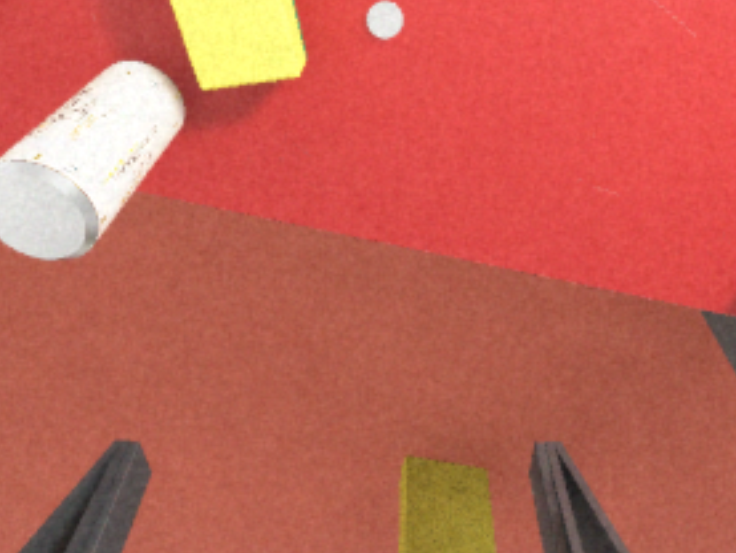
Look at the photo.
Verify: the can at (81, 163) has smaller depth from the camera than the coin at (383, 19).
Yes
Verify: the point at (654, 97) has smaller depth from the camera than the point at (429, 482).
Yes
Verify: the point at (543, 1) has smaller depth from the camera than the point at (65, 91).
Yes
